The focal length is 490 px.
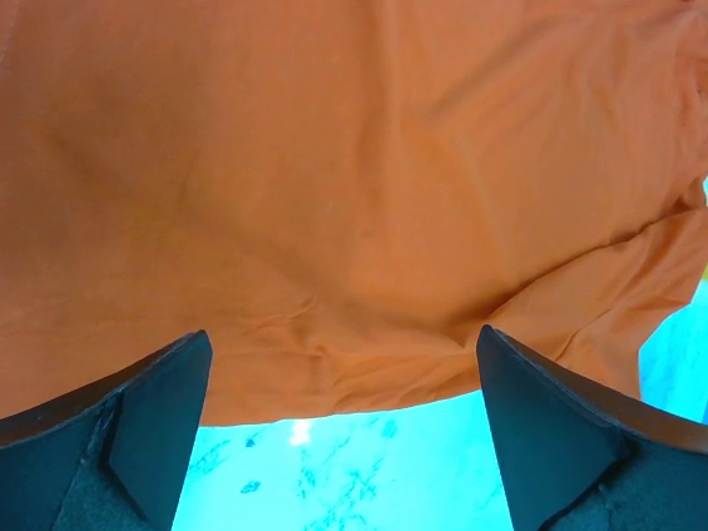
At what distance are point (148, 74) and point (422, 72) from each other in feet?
0.480

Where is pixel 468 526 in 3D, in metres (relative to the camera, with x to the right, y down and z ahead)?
(0.087, 0.200, 0.369)

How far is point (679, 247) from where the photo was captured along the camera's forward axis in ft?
1.482

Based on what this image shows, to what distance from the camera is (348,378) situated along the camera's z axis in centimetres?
26.8

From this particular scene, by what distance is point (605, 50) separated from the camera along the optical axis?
14.88 inches

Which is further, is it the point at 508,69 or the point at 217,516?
the point at 508,69

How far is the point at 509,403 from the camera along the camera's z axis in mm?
119

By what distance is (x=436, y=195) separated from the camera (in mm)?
290

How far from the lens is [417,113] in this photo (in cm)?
27.3

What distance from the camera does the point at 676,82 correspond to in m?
0.451

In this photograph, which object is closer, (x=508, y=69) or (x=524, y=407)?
(x=524, y=407)

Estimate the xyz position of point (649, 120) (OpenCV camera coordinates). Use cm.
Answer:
(26.0, -12.7, 43.6)

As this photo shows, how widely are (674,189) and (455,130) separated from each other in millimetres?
317

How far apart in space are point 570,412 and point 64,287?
0.177m

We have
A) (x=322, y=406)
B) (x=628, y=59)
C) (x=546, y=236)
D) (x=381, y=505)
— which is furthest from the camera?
(x=628, y=59)

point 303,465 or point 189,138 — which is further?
point 303,465

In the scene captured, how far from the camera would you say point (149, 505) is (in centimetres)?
10.1

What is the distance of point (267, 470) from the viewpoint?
0.251 meters

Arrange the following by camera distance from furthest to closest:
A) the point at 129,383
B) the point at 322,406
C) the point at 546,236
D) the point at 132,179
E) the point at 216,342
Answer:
the point at 546,236 → the point at 322,406 → the point at 216,342 → the point at 132,179 → the point at 129,383

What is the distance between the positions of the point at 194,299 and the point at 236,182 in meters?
0.055

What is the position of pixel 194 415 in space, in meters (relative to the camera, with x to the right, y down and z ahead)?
(-0.043, 0.041, 0.131)

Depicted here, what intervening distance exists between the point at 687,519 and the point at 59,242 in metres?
0.197
